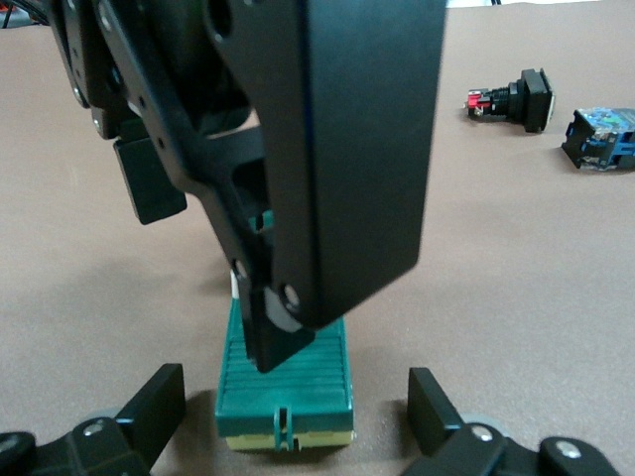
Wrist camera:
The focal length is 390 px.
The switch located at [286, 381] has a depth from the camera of 12 cm.
